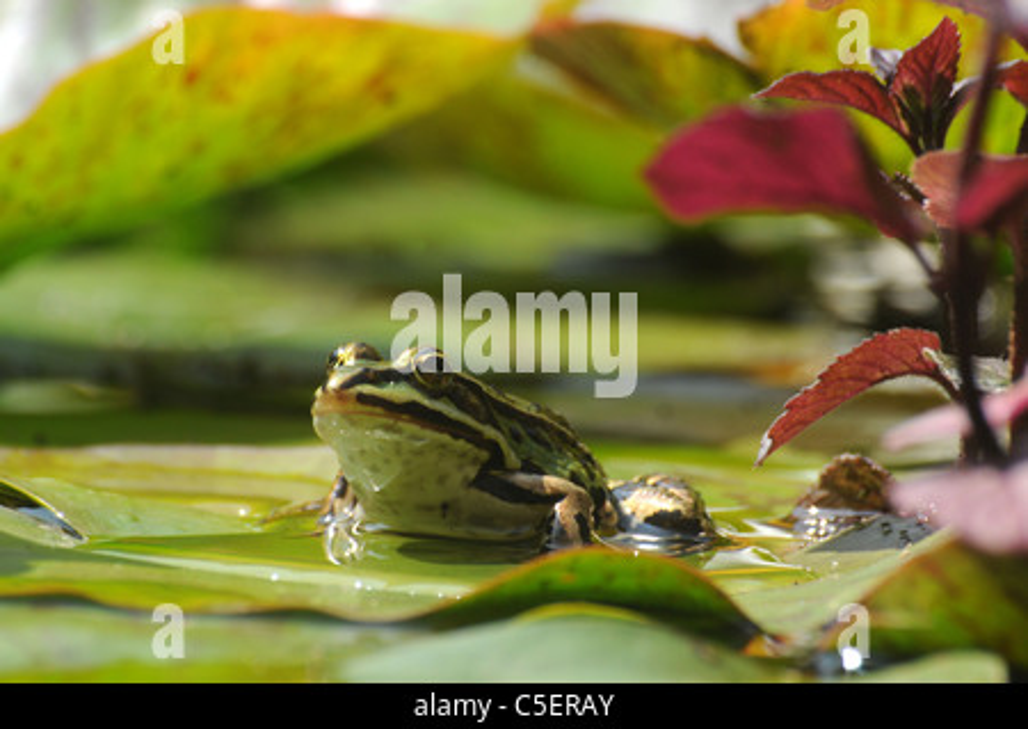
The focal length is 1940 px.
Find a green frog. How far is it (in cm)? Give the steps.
Position in the image: (471, 462)
Edge pixels: (311, 412), (713, 531)
Apparent size = √((713 − 311)² + (531 − 412)²) = 419 px
True size ≈ 6.3 cm
Distance from the camera = focal length × true size / apparent size = 1940 × 6.3 / 419 = 29.2 cm
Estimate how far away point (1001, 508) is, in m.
0.177
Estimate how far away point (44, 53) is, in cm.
38.1
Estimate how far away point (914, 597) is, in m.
0.195
